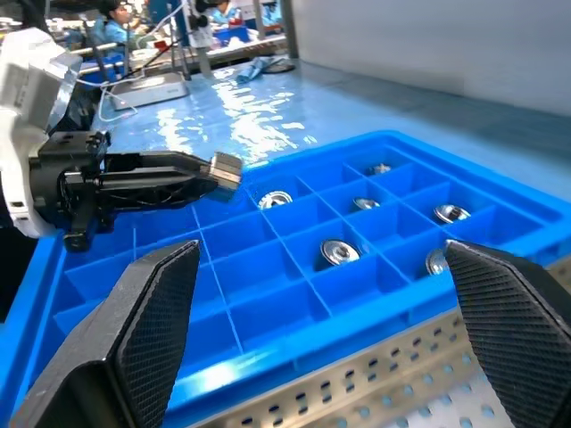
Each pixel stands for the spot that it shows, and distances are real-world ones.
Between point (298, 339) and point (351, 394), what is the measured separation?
0.058 metres

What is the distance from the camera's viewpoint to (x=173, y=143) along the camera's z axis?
26.66 inches

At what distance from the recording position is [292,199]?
37.4 centimetres

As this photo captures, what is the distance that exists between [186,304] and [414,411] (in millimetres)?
172

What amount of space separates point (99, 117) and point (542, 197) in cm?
97.1

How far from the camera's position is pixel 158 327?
7.3cm

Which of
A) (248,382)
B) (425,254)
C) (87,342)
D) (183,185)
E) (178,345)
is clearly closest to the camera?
(87,342)

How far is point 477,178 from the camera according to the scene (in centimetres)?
30.0

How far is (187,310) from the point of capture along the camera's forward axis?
91mm

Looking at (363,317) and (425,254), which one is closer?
(363,317)

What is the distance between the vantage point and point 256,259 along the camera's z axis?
0.278 metres

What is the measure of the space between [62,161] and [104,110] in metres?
0.901

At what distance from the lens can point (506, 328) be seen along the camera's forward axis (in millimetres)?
77

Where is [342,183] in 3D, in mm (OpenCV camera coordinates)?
(67, -36, 395)

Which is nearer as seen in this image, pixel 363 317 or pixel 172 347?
pixel 172 347

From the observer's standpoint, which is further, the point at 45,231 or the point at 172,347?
the point at 45,231

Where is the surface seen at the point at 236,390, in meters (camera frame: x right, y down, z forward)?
(-0.022, 0.085, 0.171)

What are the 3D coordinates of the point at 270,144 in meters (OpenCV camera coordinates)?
(-0.019, -0.120, 0.596)

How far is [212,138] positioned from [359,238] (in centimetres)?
46.3

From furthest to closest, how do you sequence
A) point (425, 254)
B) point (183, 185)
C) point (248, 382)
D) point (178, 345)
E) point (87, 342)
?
point (425, 254), point (183, 185), point (248, 382), point (178, 345), point (87, 342)

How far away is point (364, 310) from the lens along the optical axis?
0.191 meters

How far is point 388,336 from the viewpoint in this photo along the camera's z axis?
0.197 metres

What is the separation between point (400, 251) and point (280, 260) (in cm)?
9.3
